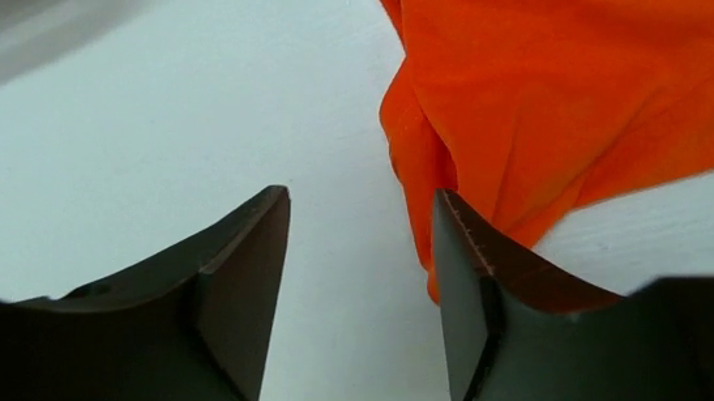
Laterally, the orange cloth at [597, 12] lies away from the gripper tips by 10.7 centimetres to the right.
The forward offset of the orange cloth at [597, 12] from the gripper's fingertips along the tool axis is 11.5 centimetres.
